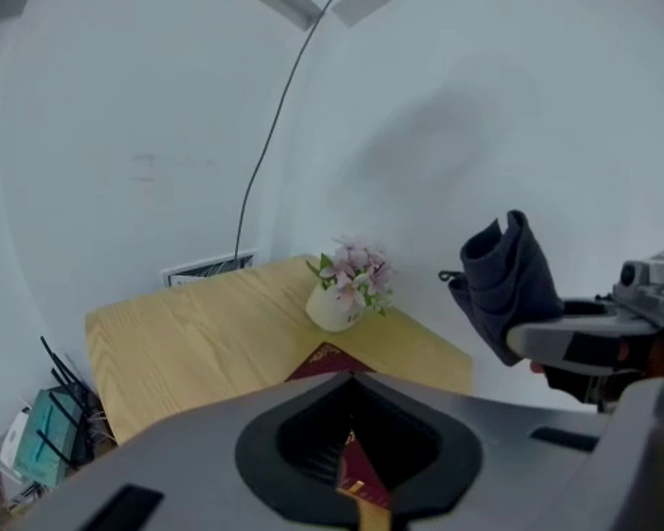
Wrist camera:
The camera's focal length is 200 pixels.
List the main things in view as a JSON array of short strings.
["wooden table", "vase of flowers", "dark folded cloth", "robot gripper", "dark red item with gold trim", "cable", "wall", "teal box", "black antennas"]
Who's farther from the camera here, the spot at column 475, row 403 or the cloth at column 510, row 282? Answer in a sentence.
The more distant is the cloth at column 510, row 282.
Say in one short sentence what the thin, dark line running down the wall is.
It is a cable hanging down the wall.
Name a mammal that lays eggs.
The platypus
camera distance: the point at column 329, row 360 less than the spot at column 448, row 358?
Yes
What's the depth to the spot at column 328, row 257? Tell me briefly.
Roughly 0.357 meters from the viewpoint.
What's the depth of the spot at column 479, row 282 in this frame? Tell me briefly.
Depth: 0.103 meters.
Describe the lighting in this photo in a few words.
Dim, cool and soft
